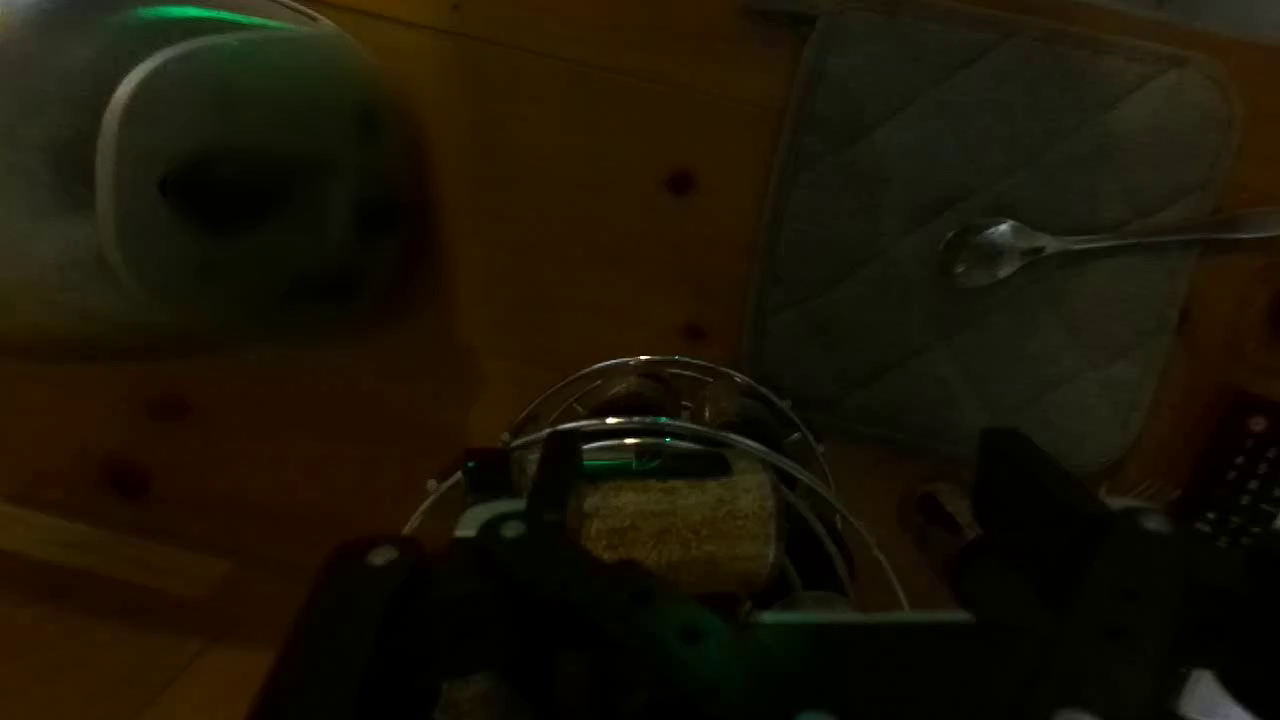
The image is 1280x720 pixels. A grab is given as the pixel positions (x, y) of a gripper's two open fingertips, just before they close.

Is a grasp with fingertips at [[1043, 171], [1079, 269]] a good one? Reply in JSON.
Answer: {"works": false, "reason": "misses"}

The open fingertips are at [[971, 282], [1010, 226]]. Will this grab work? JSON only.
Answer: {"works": false, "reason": "too_narrow"}

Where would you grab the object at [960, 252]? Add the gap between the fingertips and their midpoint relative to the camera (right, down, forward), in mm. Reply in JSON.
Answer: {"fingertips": [[976, 199], [1012, 296]], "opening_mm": 51, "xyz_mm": [170, -56, 358]}

